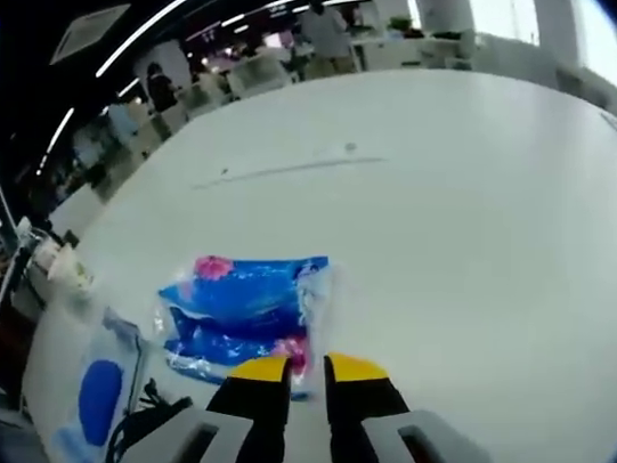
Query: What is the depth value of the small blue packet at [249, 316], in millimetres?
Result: 151 millimetres.
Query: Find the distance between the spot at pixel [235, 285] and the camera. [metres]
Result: 0.177 metres.
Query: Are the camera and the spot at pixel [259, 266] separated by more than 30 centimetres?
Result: No.
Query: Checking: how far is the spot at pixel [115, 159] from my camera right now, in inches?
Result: 132.0 inches.
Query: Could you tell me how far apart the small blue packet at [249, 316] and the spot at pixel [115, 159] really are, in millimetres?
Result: 5035 millimetres.
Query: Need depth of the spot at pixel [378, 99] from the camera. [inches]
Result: 17.2 inches.
